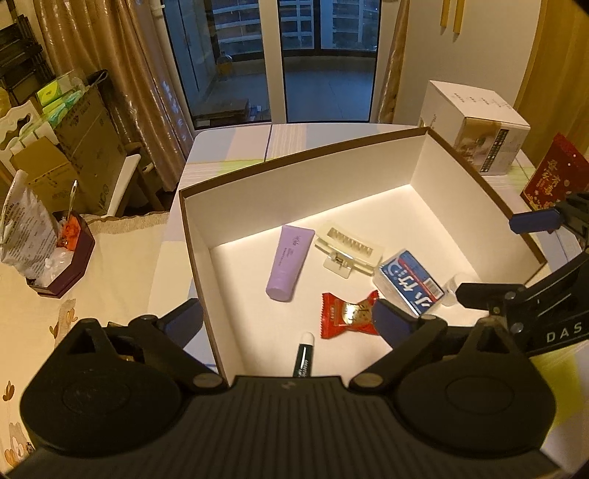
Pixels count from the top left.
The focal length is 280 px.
Quick one: is the lilac tube under 7 cm wide? Reply YES or NO. -> YES.
How long would a straight line from the white carton at [475, 120] to the lilac tube at [295, 240] be? -> 34.4 cm.
Pick the nearer of the lilac tube and the red packet at [340, 316]. -> The red packet.
